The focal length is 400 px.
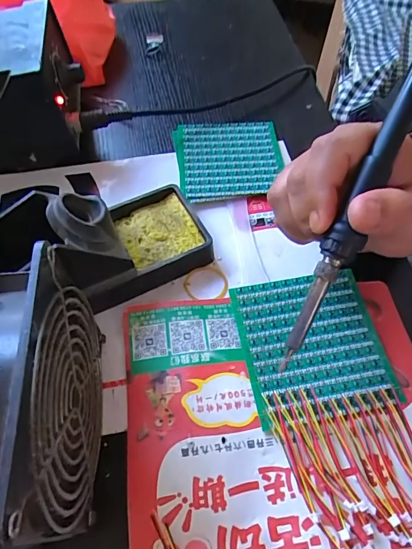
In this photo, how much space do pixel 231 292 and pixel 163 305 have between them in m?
0.05

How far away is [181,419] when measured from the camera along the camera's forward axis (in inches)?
9.95

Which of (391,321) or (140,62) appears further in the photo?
(140,62)

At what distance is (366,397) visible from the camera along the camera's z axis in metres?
0.26

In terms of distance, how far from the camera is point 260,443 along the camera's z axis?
246 mm

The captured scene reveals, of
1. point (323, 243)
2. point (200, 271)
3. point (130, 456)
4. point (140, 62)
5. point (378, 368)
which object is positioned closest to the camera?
point (323, 243)

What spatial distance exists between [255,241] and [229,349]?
0.10 meters

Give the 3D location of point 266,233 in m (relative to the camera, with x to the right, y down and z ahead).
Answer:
(0.051, -0.034, 0.333)

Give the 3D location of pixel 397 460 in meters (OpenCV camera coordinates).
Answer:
(0.113, 0.110, 0.237)

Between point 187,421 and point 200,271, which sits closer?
point 187,421

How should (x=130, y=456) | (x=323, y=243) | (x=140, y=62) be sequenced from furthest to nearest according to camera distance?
(x=140, y=62) → (x=130, y=456) → (x=323, y=243)

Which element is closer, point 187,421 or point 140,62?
point 187,421

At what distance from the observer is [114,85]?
447 millimetres

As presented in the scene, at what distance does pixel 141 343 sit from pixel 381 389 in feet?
0.53

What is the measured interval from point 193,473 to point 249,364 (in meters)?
0.07

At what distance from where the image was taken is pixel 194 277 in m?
0.31

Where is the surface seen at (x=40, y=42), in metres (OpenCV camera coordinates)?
(-0.133, -0.186, 0.320)

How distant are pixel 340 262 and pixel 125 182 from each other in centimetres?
24.5

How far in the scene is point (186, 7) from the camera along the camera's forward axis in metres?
0.53

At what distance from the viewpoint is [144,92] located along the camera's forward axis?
443 millimetres

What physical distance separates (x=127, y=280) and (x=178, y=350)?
0.203 feet

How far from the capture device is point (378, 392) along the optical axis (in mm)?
258

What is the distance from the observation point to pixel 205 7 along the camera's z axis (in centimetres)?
53.5
